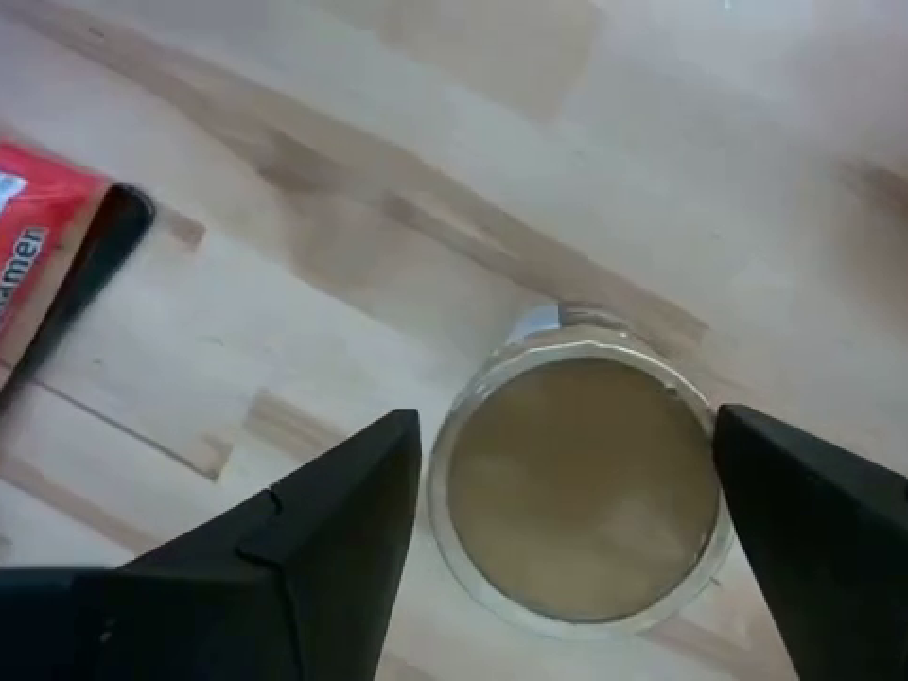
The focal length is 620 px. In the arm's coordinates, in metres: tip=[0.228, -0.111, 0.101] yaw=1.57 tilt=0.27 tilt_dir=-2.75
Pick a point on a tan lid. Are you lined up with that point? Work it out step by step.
Tan lid: pixel (579, 485)
Going straight down, the gripper lands at: (585, 435)
Error right in the image ≈ -0.001 m
Error up in the image ≈ -0.010 m
Image right, in the arm's axes = (cos(yaw), sin(yaw)) = (cos(1.57), sin(1.57)) = (0.001, 1.000)
Image up, in the arm's axes = (-sin(yaw), cos(yaw)) = (-1.000, 0.001)
Move = error right * image right + error up * image up = -0.001 * (0.001, 1.000) + (-0.010) * (-1.000, 0.001) = (0.010, -0.001) m
Goal = tip + move = (0.228, -0.111) + (0.010, -0.001) = (0.238, -0.112) m
Distance to move = sqrt(0.010^2 + (-0.001)^2) = 0.010 m
Lined up (within 0.02 m)? 0.010 < 0.02, so yes
